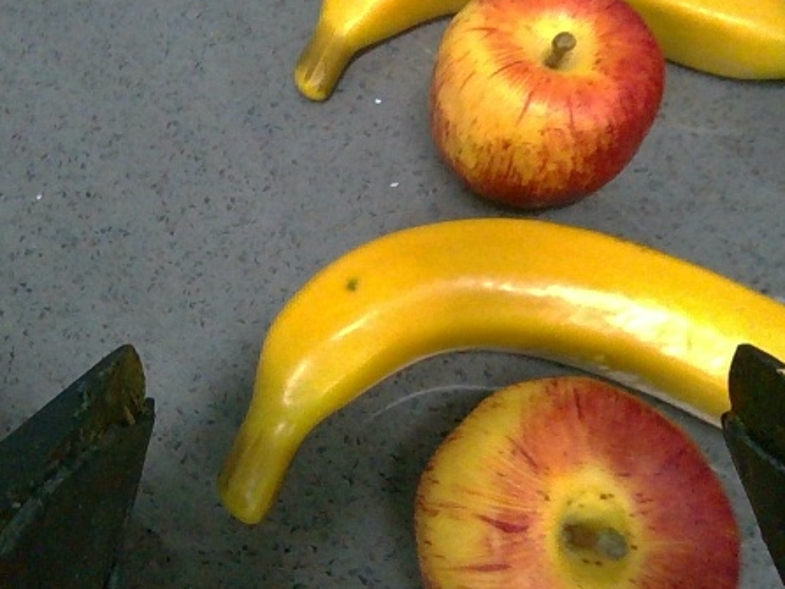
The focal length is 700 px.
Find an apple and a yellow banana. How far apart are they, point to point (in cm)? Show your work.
Apple: at (548, 67), depth ~ 20.7 cm
Yellow banana: at (596, 303), depth ~ 19.2 cm
Offset in the image plane ~ 6.8 cm
Depth offset = 20.7 - 19.2 = 1.5 cm
Straight-line distance = sqrt(offset in the image plane**2 + depth offset**2) = sqrt(6.8**2 + 1.5**2) = 7.0 cm
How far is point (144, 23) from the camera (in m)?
0.311
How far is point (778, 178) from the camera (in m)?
0.250
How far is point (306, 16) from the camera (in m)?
0.307
